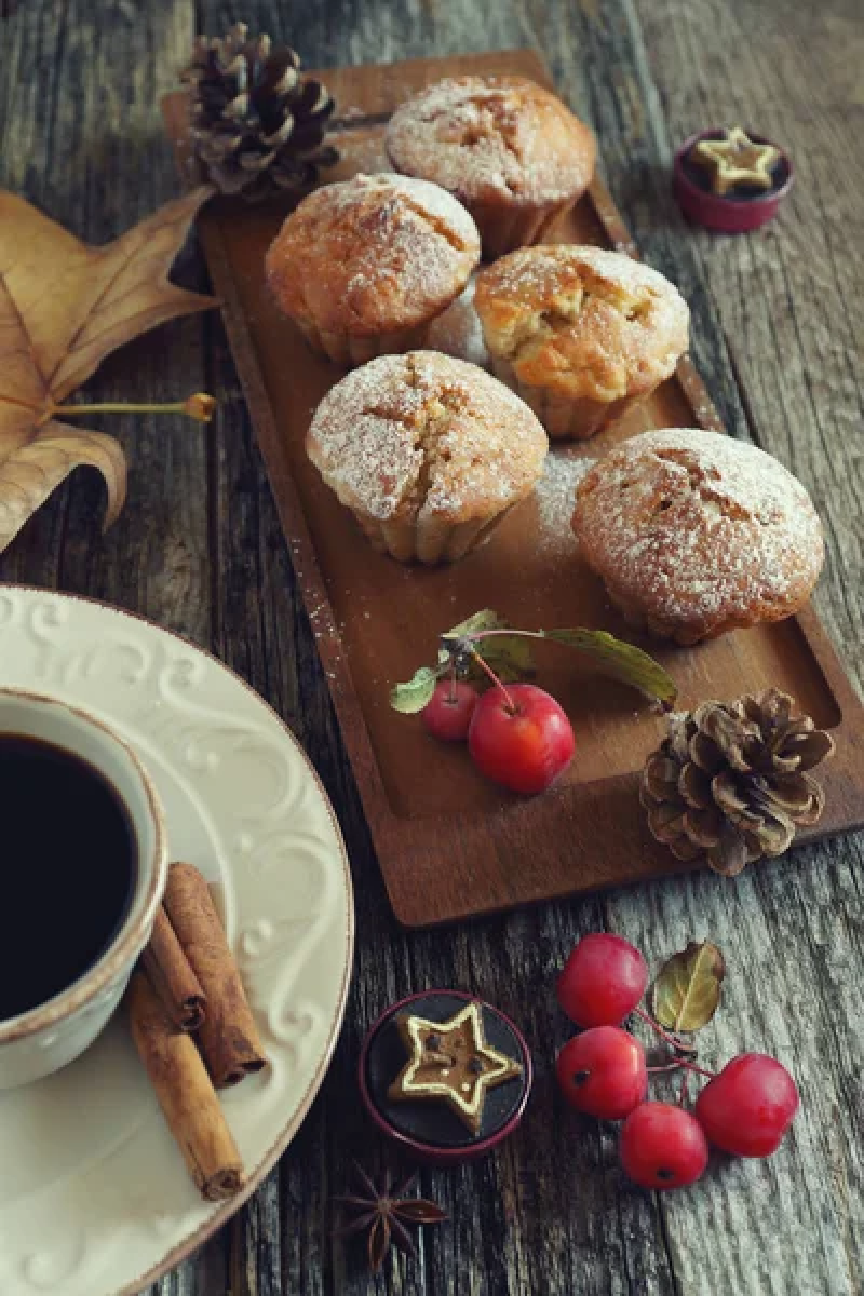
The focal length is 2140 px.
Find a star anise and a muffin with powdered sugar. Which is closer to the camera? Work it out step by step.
Star anise: pixel (387, 1215), depth: about 49.2 cm
Muffin with powdered sugar: pixel (698, 534), depth: about 56.5 cm
Compare the depths: 49.2 < 56.5
Closer to the camera: star anise
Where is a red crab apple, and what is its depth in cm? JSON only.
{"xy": [521, 737], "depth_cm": 53.7}
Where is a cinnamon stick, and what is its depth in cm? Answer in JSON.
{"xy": [184, 1094], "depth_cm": 45.3}
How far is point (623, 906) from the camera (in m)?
0.545
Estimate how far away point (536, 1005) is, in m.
0.528
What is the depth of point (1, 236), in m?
0.651
